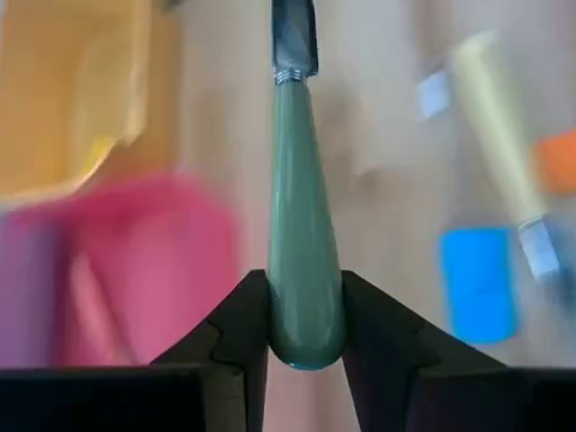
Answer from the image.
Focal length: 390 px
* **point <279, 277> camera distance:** 9 cm
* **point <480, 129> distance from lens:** 23 cm
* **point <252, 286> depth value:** 9 cm
